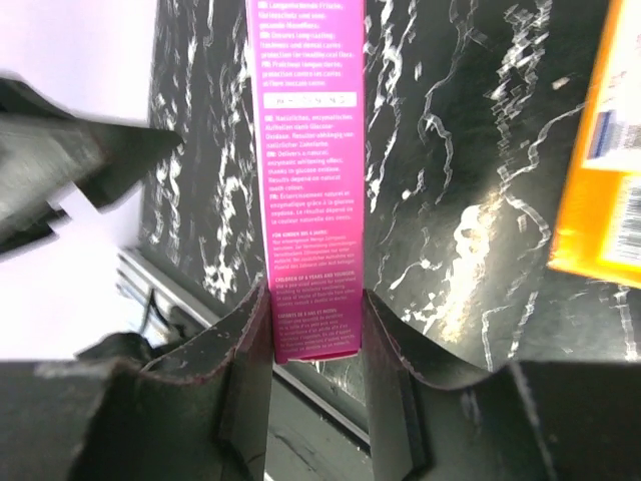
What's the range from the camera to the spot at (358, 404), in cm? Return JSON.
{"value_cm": 37.2}

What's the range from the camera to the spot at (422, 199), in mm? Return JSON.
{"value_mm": 310}

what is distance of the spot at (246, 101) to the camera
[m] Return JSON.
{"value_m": 0.447}

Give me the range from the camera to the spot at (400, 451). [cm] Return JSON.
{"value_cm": 6.1}

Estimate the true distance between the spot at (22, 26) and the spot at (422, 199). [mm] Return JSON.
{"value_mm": 582}

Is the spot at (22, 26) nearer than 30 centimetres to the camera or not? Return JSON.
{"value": false}

